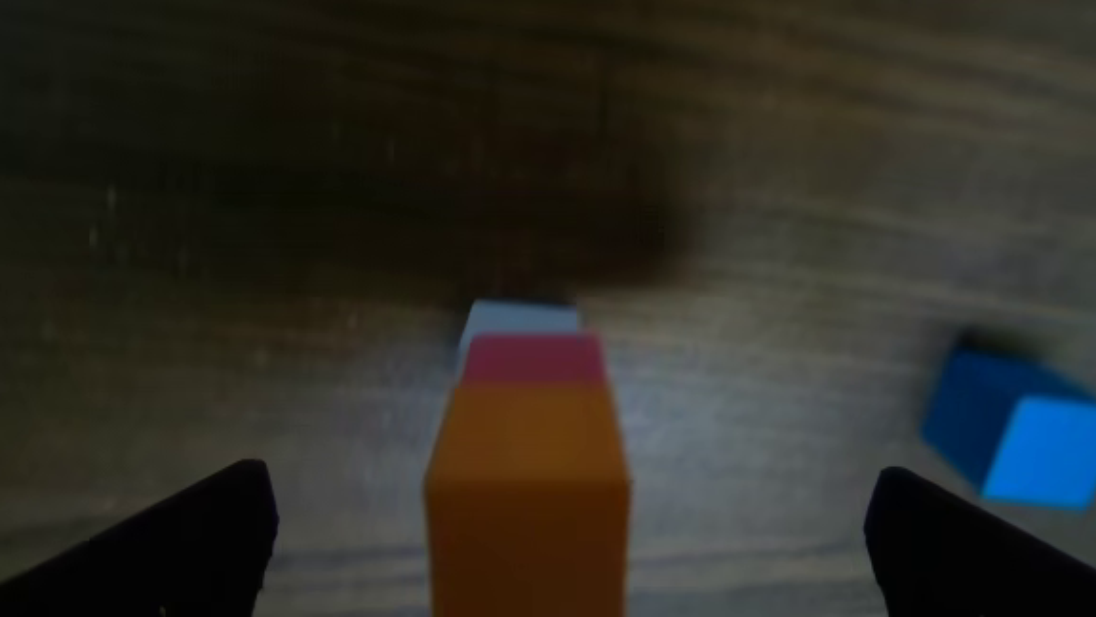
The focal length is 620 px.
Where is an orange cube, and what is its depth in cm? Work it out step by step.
Pixel: (528, 501)
Edge pixels: (425, 499), (628, 499)
Apparent size = 628 - 425 = 203 px
True size ≈ 2.6 cm
Depth = focal length * true size / apparent size = 620 * 2.6 / 203 = 7.9 cm
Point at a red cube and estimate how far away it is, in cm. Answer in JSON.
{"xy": [533, 360], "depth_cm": 10.8}
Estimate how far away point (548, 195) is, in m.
0.143
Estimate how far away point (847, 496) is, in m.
0.169
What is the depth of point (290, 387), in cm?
15.4
